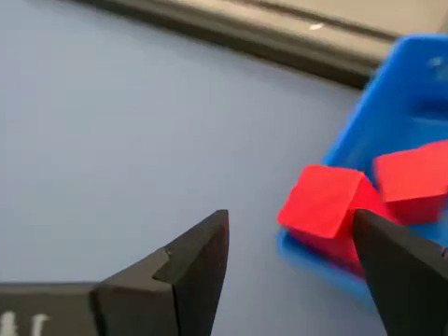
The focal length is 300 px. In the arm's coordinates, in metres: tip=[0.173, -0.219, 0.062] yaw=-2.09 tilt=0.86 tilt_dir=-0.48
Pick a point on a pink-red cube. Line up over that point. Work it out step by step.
Pink-red cube: at (328, 199)
Spot straight below the gripper: (289, 227)
Gap right in the image ≈ 0.016 m
Gap up in the image ≈ 0.009 m
Image right, in the arm's axes = (cos(yaw), sin(yaw)) = (cos(-2.09), sin(-2.09)) = (-0.496, -0.868)
Image up, in the arm's axes = (-sin(yaw), cos(yaw)) = (0.868, -0.496)
Move = gap right × image right + gap up × image up = 0.016 × (-0.496, -0.868) + 0.009 × (0.868, -0.496) = (0.000, -0.018) m
Target = tip + move = (0.173, -0.219) + (0.000, -0.018) = (0.173, -0.237) m
Distance to move = √(0.000² + (-0.018)²) = 0.018 m
Lined up already (within 0.02 m)? 0.018 < 0.02, so yes
